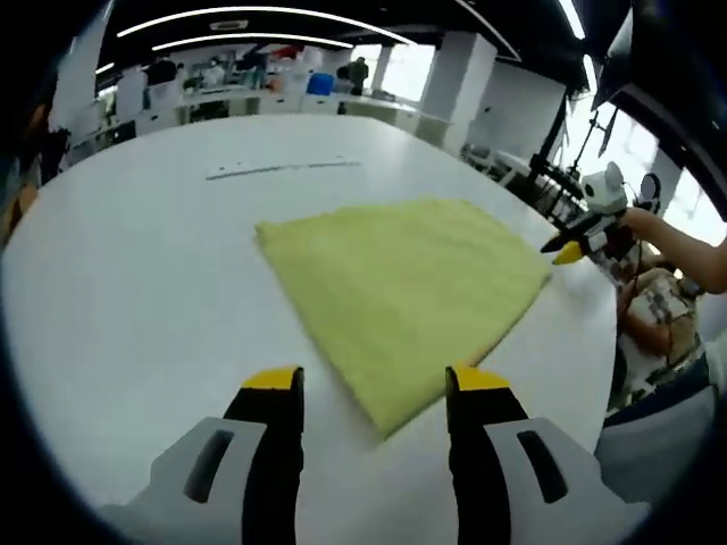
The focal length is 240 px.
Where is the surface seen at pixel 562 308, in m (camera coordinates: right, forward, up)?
(0.265, 0.259, -0.056)

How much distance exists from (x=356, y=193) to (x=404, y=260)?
154mm

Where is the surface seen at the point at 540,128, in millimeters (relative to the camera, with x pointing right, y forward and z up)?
(2920, 2961, 2453)

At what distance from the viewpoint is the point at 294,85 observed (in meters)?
1.71

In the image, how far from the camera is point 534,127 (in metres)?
3.03

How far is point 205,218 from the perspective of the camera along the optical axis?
0.23 m

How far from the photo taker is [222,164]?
0.34 metres

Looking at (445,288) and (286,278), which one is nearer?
(286,278)

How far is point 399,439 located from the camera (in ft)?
0.39

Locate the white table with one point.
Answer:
(135,283)

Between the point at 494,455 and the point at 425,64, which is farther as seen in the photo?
the point at 425,64

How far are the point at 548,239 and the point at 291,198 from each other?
0.52 m

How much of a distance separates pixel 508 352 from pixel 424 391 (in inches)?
3.86

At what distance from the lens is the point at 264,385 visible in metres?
0.09

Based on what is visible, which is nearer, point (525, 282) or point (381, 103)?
point (525, 282)

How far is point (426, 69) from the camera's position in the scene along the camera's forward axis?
12.059ft

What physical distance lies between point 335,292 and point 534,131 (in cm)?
473.7

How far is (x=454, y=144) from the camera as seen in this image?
371.8 cm
